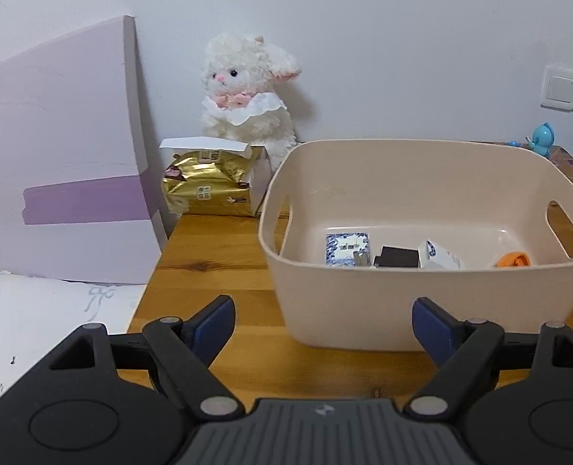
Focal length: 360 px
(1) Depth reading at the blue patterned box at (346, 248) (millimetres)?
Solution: 383 millimetres
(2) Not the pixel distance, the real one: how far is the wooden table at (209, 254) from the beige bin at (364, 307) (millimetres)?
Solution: 245 millimetres
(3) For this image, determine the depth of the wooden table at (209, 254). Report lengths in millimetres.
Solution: 438 millimetres
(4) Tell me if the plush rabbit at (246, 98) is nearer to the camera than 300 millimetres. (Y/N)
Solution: N
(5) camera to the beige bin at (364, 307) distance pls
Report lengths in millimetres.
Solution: 247 millimetres
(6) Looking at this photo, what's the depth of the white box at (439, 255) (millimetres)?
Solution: 339 millimetres
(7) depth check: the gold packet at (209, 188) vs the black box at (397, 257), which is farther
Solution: the gold packet
